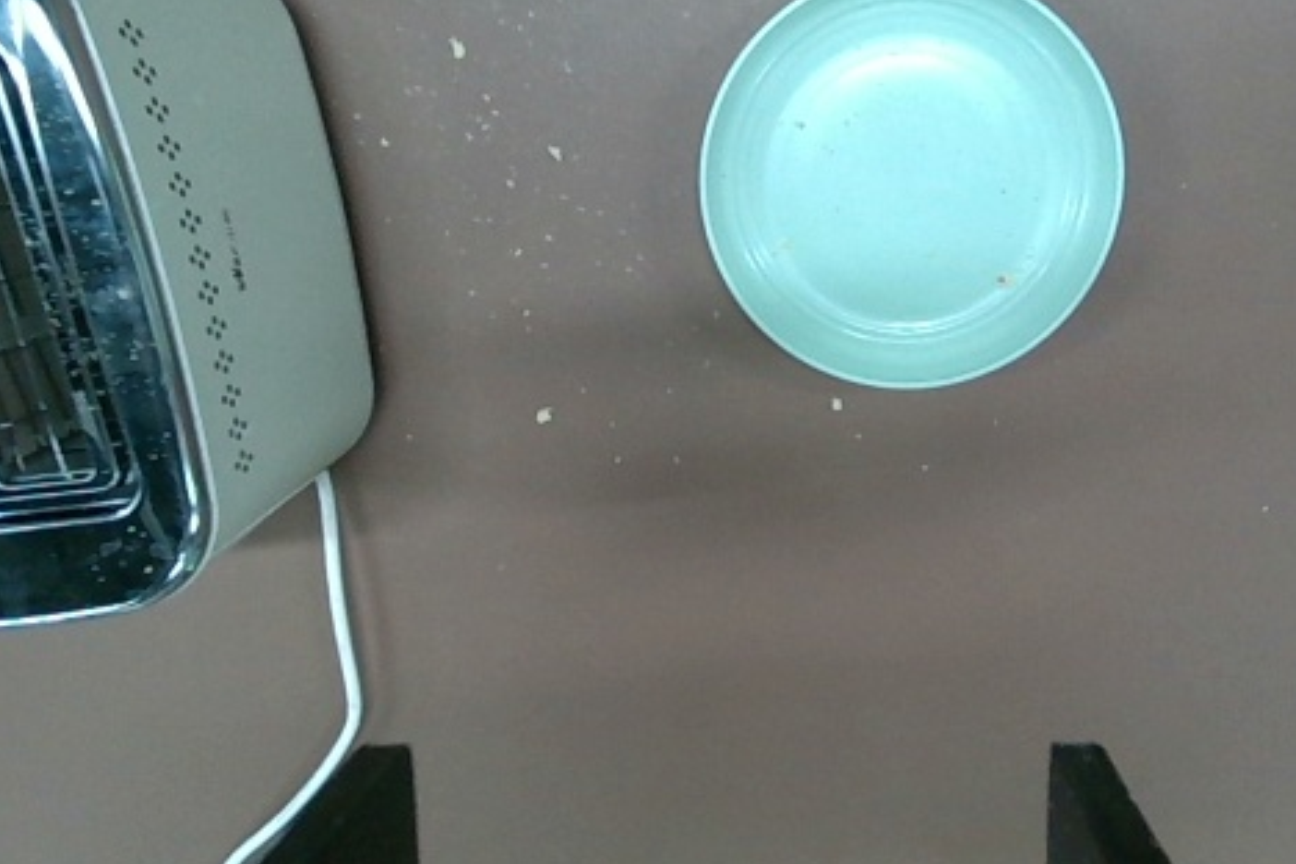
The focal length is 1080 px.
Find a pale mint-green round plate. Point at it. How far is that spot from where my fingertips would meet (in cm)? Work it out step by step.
Where the fingertips would meet: pixel (736, 765), depth ≈ 16.4 cm
Pale mint-green round plate: pixel (915, 134), depth ≈ 51.5 cm
Forward = object depth - fingertip depth = 51.5 - 16.4 = 35.1 cm
Right of the fingertips ≈ 6.4 cm
Down from the fingertips ≈ -17.1 cm
Distance = sqrt(forward^2 + right^2 + down^2) = sqrt(35.1^2 + 6.4^2 + (-17.1)^2) = 39.6 cm
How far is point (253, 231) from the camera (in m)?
0.428
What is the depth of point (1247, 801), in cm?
61.9
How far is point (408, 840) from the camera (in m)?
0.151
